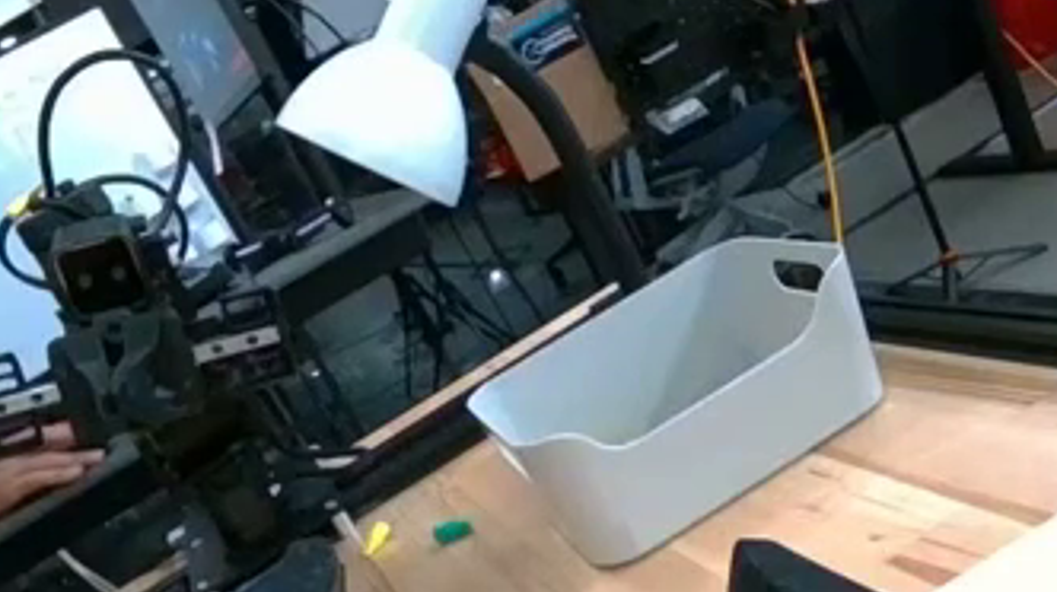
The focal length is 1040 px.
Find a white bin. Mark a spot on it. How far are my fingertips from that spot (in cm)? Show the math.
Where the fingertips would meet: pixel (555, 582), depth ≈ 10.9 cm
White bin: pixel (609, 453), depth ≈ 48.6 cm
Ahead = object depth - fingertip depth = 48.6 - 10.9 = 37.7 cm
Right of the fingertips ≈ 6.2 cm
Down from the fingertips ≈ 0.3 cm
Straight-line distance = √(ahead² + right² + down²) = √(37.7² + 6.2² + 0.3²) = 38.2 cm
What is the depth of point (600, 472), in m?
0.489
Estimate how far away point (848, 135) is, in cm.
337.6
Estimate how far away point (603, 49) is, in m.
2.295
